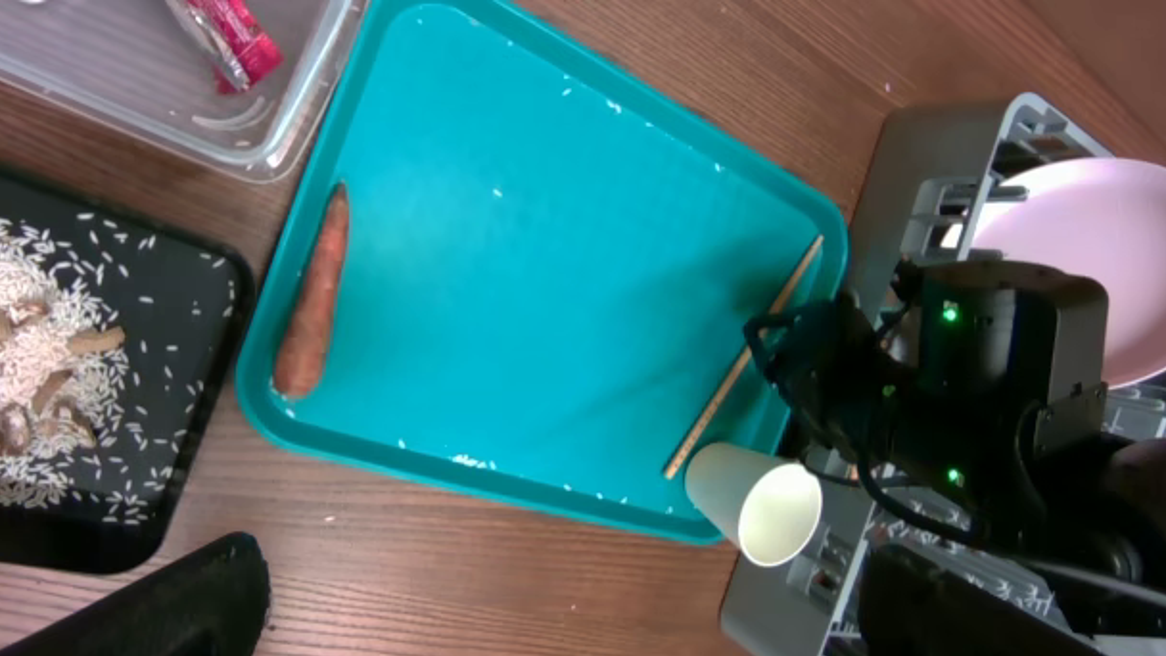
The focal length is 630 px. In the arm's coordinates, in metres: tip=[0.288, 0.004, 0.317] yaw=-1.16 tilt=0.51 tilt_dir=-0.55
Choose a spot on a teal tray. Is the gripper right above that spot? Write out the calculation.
Teal tray: pixel (583, 233)
Spot straight below the gripper: (347, 318)
Error right in the picture ≈ 0.161 m
Error up in the picture ≈ 0.053 m
Picture right, in the arm's axes = (cos(yaw), sin(yaw)) = (cos(-1.16), sin(-1.16)) = (0.399, -0.917)
Picture up, in the arm's axes = (-sin(yaw), cos(yaw)) = (0.917, 0.399)
Move = error right · picture right + error up · picture up = 0.161 · (0.399, -0.917) + 0.053 · (0.917, 0.399) = (0.113, -0.126) m
New position = tip + move = (0.288, 0.004) + (0.113, -0.126) = (0.401, -0.122) m
Length of the move = √(0.113² + (-0.126)²) = 0.169 m
Lined up (within 0.02 m)? 0.169 ≥ 0.02, so no
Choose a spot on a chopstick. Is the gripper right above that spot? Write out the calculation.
Chopstick: pixel (681, 457)
Spot straight below the gripper: (347, 318)
Error right in the picture ≈ 0.249 m
Error up in the picture ≈ -0.124 m
Picture right, in the arm's axes = (cos(yaw), sin(yaw)) = (cos(-1.16), sin(-1.16)) = (0.399, -0.917)
Picture up, in the arm's axes = (-sin(yaw), cos(yaw)) = (0.917, 0.399)
Move = error right · picture right + error up · picture up = 0.249 · (0.399, -0.917) + (-0.124) · (0.917, 0.399) = (-0.014, -0.278) m
New position = tip + move = (0.288, 0.004) + (-0.014, -0.278) = (0.274, -0.274) m
Length of the move = √((-0.014)² + (-0.278)²) = 0.278 m
Lined up (within 0.02 m)? 0.278 ≥ 0.02, so no
